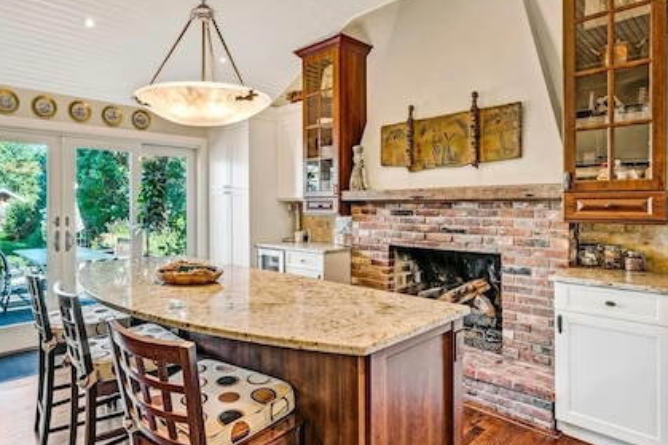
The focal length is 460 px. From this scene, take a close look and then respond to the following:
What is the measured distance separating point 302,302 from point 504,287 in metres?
1.92

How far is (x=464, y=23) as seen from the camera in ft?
11.5

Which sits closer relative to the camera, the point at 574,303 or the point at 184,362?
the point at 184,362

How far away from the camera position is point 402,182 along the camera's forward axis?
3.87 m

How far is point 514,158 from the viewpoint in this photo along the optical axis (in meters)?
3.29

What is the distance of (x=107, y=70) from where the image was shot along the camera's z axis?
157 inches

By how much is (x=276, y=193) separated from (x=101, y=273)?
2673 mm

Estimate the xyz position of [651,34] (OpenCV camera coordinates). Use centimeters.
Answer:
(168, -102, 267)

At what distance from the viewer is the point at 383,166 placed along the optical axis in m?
4.01

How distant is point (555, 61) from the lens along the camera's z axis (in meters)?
3.25

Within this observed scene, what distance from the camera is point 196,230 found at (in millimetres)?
5247

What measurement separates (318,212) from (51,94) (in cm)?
277

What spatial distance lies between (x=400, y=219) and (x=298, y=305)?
2.22 metres

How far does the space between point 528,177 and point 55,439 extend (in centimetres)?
337

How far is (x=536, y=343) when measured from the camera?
324 cm

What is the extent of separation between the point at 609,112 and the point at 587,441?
1.86 metres

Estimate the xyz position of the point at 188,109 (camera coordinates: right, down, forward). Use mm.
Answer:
(-757, -589, 2286)

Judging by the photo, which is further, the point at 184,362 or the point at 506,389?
the point at 506,389

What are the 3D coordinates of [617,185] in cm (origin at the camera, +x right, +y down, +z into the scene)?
(157, -21, 280)

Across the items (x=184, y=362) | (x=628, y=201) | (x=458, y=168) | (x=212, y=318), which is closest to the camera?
(x=184, y=362)

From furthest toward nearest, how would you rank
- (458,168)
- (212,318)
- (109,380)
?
(458,168) > (109,380) > (212,318)

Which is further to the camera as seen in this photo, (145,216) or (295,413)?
(145,216)

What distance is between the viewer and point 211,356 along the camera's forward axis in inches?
82.7
